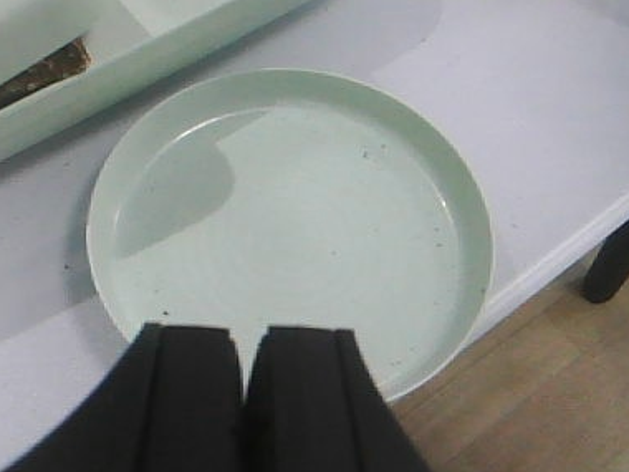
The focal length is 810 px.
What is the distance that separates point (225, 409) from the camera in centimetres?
9.5

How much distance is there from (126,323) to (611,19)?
33.9 centimetres

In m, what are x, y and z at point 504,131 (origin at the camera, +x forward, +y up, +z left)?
(0.443, 0.056, -0.101)

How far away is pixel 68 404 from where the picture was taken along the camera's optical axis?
0.34m

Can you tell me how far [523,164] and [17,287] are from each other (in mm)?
261

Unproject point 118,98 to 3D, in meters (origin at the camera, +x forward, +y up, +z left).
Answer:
(0.390, 0.067, 0.096)

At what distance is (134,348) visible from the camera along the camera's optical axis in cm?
10.5

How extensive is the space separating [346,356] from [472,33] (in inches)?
15.92

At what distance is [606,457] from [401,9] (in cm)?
93.4

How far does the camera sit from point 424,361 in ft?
1.19

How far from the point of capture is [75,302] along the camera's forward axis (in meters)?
0.36

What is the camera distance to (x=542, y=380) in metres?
1.26

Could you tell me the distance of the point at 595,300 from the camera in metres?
1.33

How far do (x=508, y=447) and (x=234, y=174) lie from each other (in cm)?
92.8

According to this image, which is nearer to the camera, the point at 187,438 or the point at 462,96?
the point at 187,438

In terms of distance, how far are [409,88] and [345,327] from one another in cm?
15.3

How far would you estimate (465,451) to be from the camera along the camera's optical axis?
120.1 centimetres

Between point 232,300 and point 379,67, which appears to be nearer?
point 232,300

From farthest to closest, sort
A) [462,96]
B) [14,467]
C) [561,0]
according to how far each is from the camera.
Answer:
[561,0]
[462,96]
[14,467]

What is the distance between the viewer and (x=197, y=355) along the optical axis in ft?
0.34

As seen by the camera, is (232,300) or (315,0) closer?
(232,300)

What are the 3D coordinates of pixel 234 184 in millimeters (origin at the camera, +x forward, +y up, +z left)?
(401, 25, 40)

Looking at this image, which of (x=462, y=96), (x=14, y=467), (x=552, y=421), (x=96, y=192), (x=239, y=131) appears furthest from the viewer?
(x=552, y=421)
